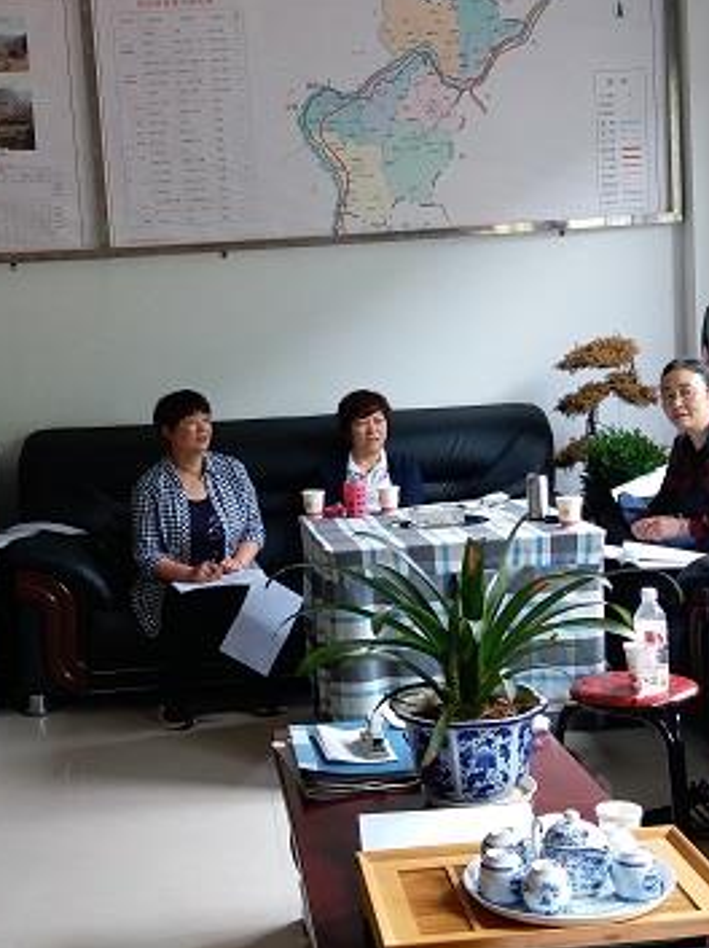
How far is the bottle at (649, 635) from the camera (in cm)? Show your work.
Edges: (646, 586), (651, 697)
True span ≈ 24.8 cm
Span in the image = √((651 − 646)² + (697 − 586)²) = 111 px
Focal length ≈ 1480 px
Depth = focal length × true span / span in the image = 1480 × 24.8 / 111 = 330.7 cm
